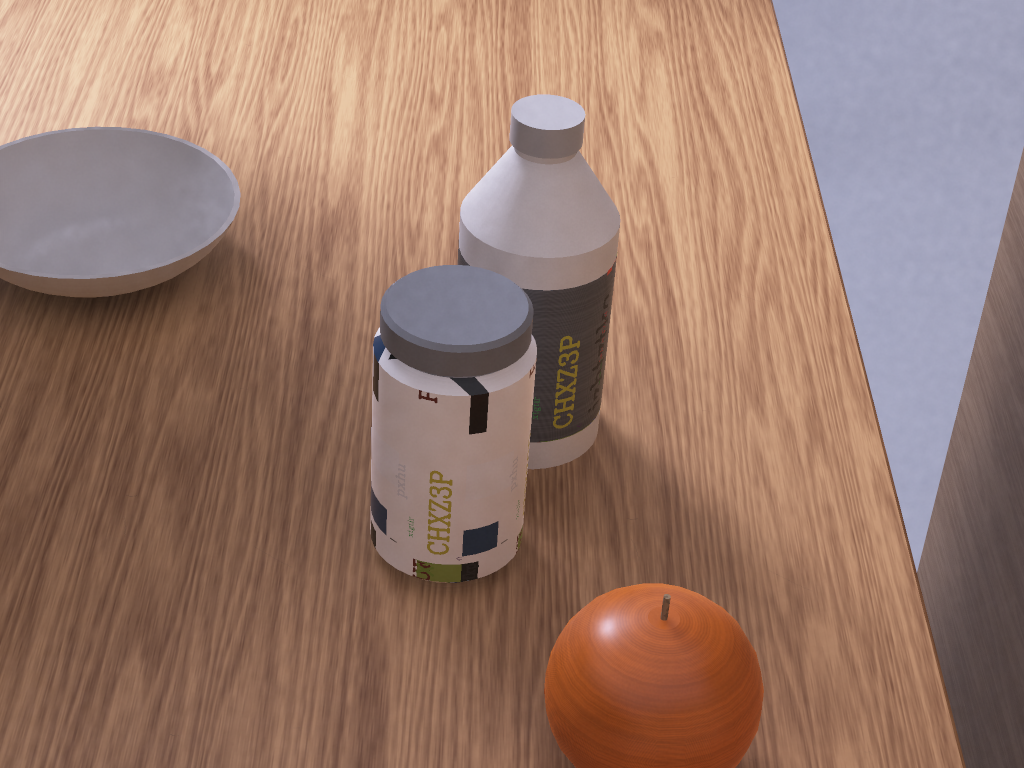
Checking: how far is the bowl at 108,209 from point 735,635 in centimeters? Answer: Somewhere around 46.1 cm.
Checking: how far is the jar at 451,422 from the bottle at 555,261 in centimeters? Answer: Somewhere around 9.3 cm.
Checking: how far is point 530,188 from point 593,66 in centimeters? Answer: Somewhere around 40.2 cm.
